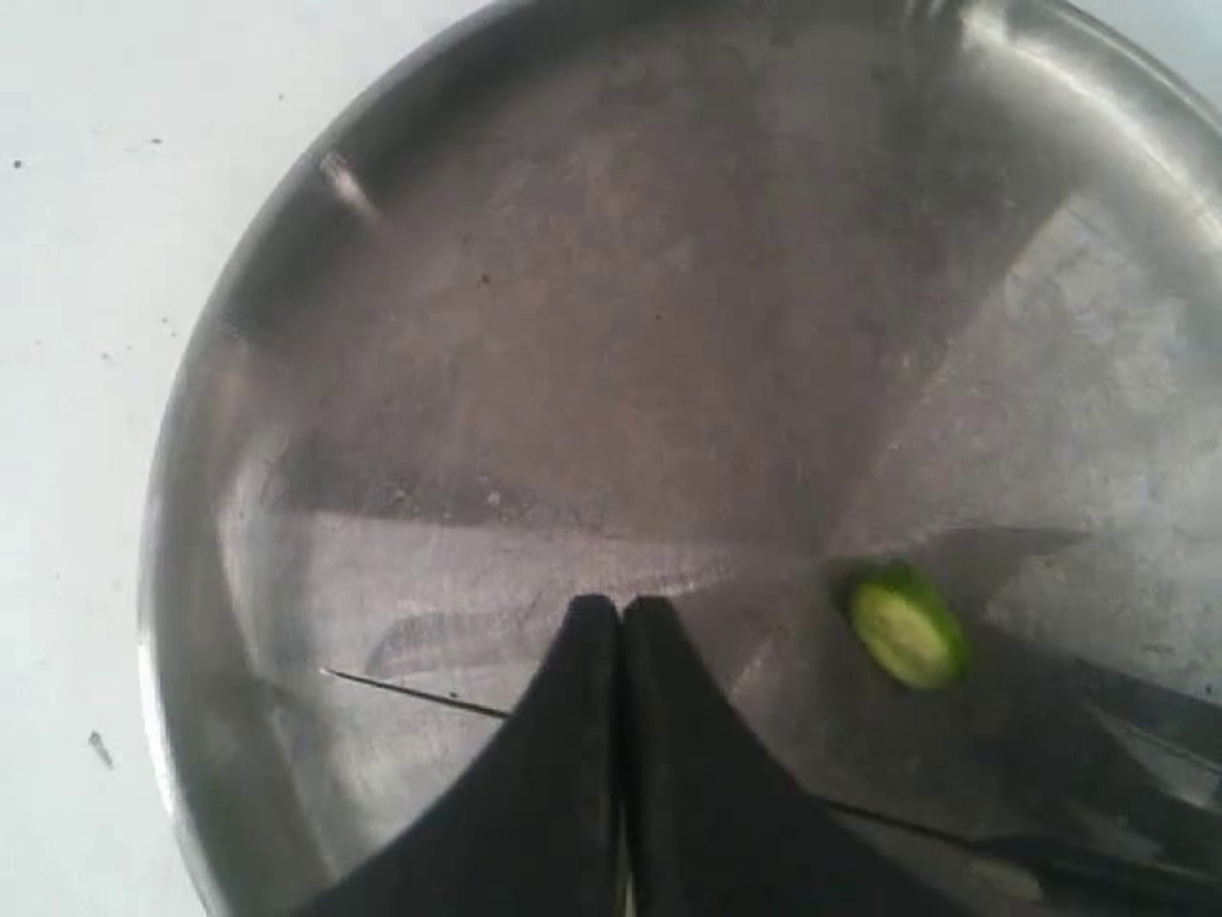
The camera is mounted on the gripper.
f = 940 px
Before I pick it up, is the cut slice wider than 0.8 cm?
A: No B: Yes
B: Yes
In this picture, how far from the camera is the cut slice?
A: 11.7 cm B: 18.8 cm
B: 18.8 cm
